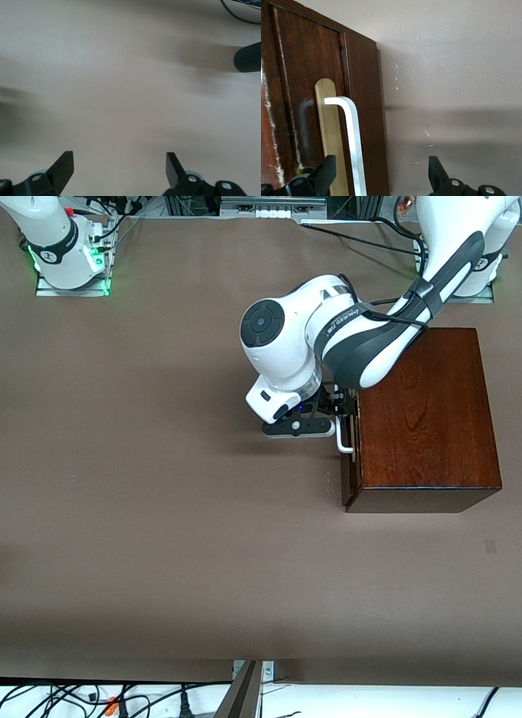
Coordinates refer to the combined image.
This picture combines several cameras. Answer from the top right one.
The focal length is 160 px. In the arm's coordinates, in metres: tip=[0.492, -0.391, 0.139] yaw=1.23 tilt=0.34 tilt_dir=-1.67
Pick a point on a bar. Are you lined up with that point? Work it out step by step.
Bar: pixel (354, 139)
Spot straight below the gripper: (412, 119)
Gap right in the image: about -0.027 m
Gap up in the image: about 0.023 m (measured parallel to the ground, though from here the point appears below the landing spot)
Image right, in the arm's axes = (cos(yaw), sin(yaw)) = (cos(1.23), sin(1.23)) = (0.334, 0.942)
Image up, in the arm's axes = (-sin(yaw), cos(yaw)) = (-0.942, 0.334)
Move = gap right * image right + gap up * image up = -0.027 * (0.334, 0.942) + 0.023 * (-0.942, 0.334) = (-0.031, -0.018) m
Goal = tip + move = (0.492, -0.391) + (-0.031, -0.018) = (0.461, -0.409) m
Distance to move = sqrt((-0.031)^2 + (-0.018)^2) = 0.036 m
Lined up (within 0.02 m)? 0.036 >= 0.02, so no
